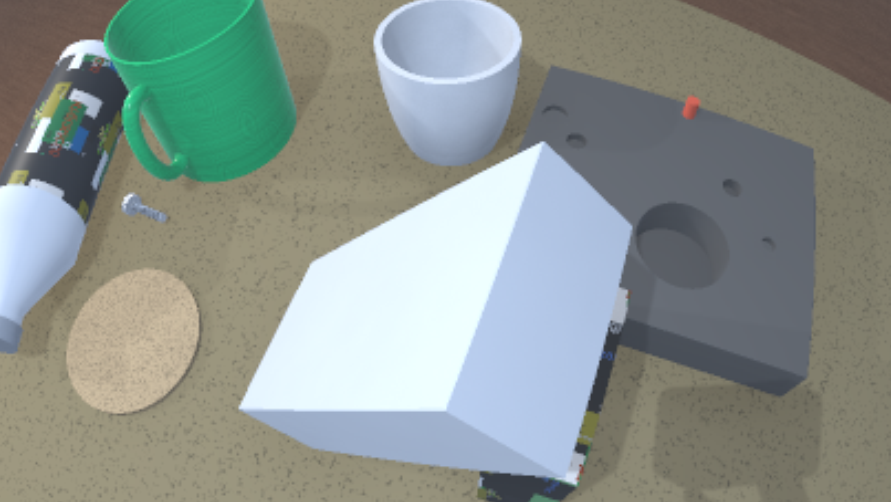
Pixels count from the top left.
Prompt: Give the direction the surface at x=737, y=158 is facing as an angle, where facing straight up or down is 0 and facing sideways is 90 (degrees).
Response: 0

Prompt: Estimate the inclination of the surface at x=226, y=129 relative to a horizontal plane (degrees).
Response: 89

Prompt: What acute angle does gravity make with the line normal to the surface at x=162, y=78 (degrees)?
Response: 90

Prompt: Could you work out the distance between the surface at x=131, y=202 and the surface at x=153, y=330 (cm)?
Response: 9.6

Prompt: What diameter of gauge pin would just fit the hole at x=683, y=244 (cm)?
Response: 5.3

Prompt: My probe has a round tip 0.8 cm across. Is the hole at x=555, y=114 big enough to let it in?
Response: yep

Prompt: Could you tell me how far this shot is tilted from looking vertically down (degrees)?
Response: 32

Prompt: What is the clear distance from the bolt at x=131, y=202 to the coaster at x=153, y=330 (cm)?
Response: 3.3

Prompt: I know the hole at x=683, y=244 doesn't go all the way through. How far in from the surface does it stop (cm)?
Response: 2.6

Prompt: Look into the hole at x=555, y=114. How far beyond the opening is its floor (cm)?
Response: 0.4

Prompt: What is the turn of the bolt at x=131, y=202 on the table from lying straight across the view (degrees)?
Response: 25

